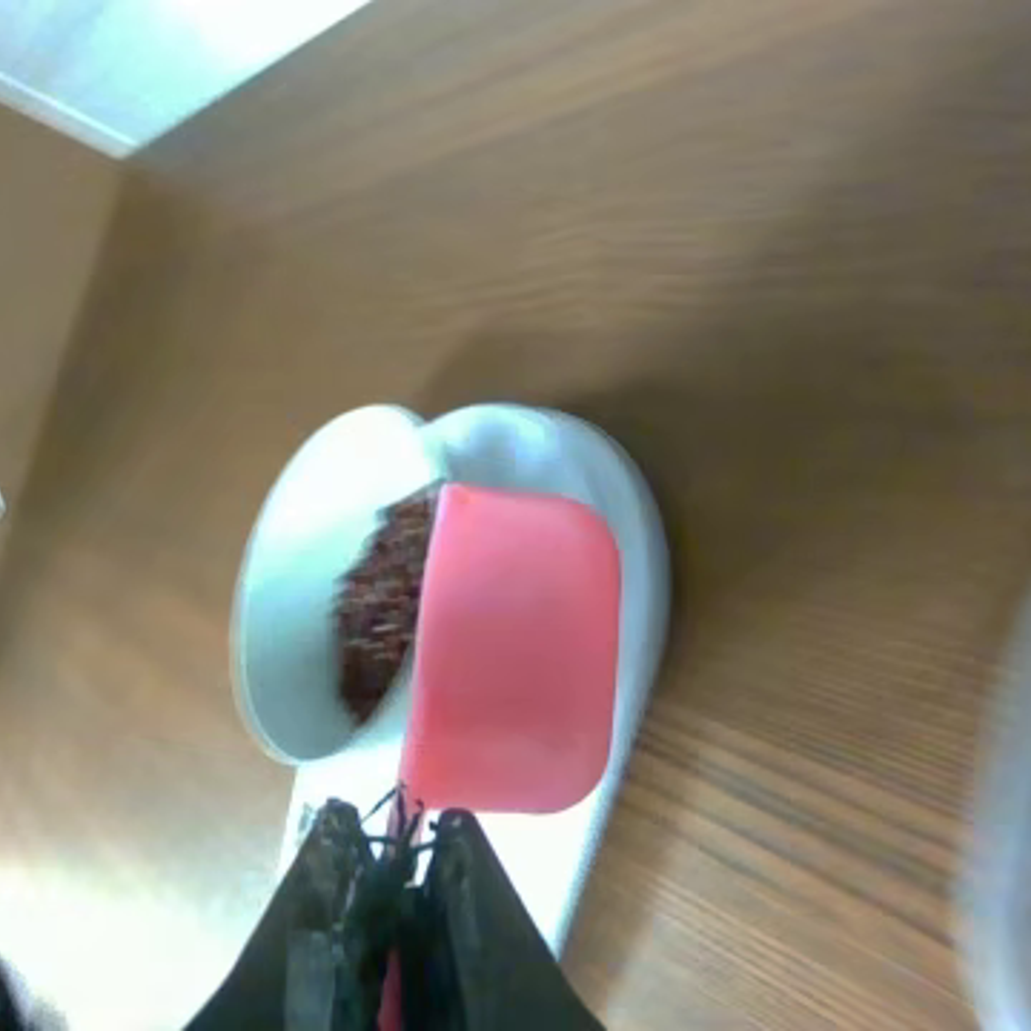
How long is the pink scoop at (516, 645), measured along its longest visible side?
About 3.4 centimeters.
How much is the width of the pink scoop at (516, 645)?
About 2.2 centimeters.
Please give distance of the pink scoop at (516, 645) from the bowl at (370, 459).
About 24.6 centimeters.
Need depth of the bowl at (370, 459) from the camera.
About 34.0 centimeters.
